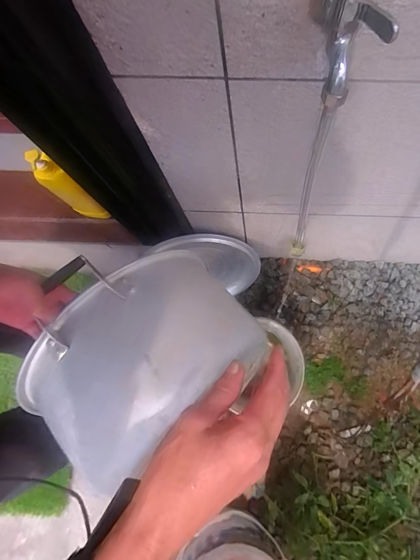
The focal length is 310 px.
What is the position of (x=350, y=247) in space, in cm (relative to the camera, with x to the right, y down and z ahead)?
(44.8, -11.3, 91.1)

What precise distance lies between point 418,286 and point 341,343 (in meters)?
0.335

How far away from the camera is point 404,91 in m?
0.327

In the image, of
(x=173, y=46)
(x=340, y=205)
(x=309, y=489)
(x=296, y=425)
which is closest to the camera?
(x=173, y=46)

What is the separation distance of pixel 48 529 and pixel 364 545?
856mm

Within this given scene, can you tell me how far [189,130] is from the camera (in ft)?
1.517

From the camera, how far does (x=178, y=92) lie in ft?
1.283

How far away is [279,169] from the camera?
543 mm

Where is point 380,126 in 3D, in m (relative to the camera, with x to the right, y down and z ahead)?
(0.253, -0.228, 0.393)

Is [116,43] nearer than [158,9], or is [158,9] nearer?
[158,9]

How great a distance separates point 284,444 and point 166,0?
3.837 ft

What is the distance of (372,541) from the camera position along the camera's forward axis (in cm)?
95.3

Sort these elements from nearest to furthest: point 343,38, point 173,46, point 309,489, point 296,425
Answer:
point 343,38 < point 173,46 < point 309,489 < point 296,425

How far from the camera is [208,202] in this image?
70.7 centimetres

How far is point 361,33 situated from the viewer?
0.876 feet

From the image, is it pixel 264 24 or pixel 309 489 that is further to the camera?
pixel 309 489

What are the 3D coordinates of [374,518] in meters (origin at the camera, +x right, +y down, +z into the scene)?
(0.501, 0.677, 0.982)

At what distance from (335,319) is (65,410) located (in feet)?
2.863

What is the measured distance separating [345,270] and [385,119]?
729 mm

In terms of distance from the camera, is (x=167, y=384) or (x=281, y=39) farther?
(x=167, y=384)

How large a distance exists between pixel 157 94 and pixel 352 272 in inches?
35.10

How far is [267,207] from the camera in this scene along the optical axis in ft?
2.328

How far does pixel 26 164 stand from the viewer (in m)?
1.257
